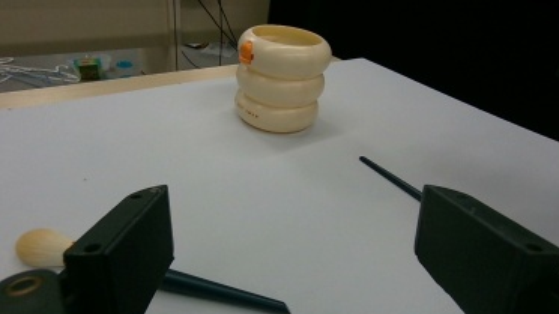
**The makeup brush seen at (42, 244) or the cream ribbed holder seen at (283, 51): which one is nearer the camera?**
the makeup brush

**Any idea how wide the cream ribbed holder seen at (283, 51) is, in centimeters?**
approximately 9.8 cm

**How far is the thin dark blue brush handle seen at (385, 173) from the makeup brush seen at (42, 244), in centimeters?**
approximately 30.1 cm

